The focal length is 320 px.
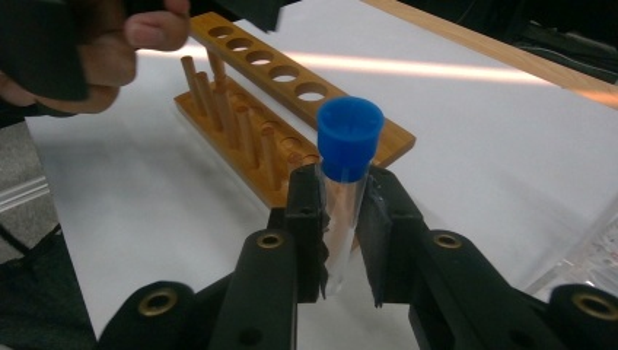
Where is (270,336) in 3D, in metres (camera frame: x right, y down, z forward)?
(-0.006, 0.024, 0.047)

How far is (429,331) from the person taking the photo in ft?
0.22

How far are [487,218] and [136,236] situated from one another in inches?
10.75

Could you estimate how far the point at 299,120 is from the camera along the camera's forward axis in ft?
1.09

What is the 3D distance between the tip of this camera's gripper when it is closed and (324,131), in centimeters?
5.2

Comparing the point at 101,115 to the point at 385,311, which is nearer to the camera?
the point at 385,311

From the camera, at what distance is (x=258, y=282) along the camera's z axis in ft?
0.19

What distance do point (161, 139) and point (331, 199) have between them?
0.924 ft

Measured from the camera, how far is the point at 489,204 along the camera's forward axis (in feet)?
0.85

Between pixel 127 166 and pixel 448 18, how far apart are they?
5.079 feet

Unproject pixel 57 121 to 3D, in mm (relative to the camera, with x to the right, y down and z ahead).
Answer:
(-265, -56, 332)

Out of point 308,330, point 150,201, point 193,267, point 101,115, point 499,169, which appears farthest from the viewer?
point 101,115

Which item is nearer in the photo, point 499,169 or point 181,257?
point 181,257

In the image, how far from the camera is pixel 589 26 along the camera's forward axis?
166.6 centimetres

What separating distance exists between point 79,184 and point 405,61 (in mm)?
384

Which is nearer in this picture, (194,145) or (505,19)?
(194,145)

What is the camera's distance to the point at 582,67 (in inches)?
60.82

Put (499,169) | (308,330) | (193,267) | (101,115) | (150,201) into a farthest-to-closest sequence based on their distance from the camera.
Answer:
(101,115) > (499,169) > (150,201) > (193,267) > (308,330)

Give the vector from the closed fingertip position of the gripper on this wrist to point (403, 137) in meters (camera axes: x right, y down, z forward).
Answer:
(0.046, -0.028, 0.073)

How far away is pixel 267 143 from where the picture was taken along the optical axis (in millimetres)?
212

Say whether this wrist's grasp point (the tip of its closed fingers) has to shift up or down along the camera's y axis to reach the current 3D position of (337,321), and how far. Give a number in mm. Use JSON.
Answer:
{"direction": "down", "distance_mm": 86}

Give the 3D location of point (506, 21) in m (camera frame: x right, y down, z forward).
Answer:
(0.880, -0.681, 1.396)

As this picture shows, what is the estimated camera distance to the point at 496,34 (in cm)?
145.5

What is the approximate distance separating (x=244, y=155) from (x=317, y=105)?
97 millimetres

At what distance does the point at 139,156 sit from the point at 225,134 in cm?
8.5

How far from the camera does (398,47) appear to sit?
1.420 feet

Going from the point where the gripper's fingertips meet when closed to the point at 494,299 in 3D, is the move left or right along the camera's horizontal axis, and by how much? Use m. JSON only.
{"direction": "right", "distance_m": 0.023}
